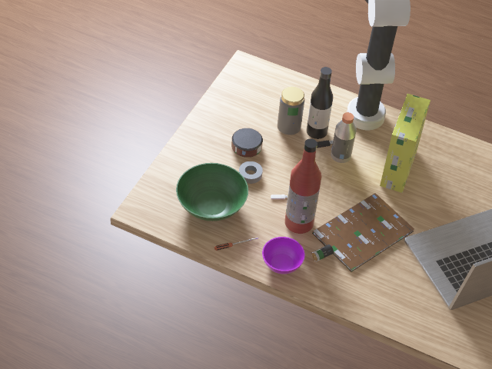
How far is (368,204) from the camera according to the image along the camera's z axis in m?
2.630

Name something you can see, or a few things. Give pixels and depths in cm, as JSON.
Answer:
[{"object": "battery", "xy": [322, 253], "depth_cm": 250.0}]

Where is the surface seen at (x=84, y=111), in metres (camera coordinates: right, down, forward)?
(-0.608, -0.277, 3.775)

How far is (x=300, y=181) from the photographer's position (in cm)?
242.2

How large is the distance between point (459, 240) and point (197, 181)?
69.5cm

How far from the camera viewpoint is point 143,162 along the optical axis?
362.3cm

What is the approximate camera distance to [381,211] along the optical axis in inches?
103.03

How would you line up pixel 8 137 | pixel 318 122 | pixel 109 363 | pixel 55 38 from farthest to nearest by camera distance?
pixel 55 38 → pixel 8 137 → pixel 109 363 → pixel 318 122

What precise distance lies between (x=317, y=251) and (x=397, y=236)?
0.224 meters

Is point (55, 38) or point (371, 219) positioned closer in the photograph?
point (371, 219)

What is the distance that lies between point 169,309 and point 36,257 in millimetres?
489

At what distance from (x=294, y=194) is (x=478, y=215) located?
51.8cm

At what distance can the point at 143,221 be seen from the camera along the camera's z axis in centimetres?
256.8

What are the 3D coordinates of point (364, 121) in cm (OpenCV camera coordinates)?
(33.2, -17.5, 279.3)

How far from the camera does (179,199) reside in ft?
8.342

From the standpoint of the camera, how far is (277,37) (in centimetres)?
410.5

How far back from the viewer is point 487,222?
260.8 centimetres

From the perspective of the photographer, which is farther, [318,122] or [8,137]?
[8,137]
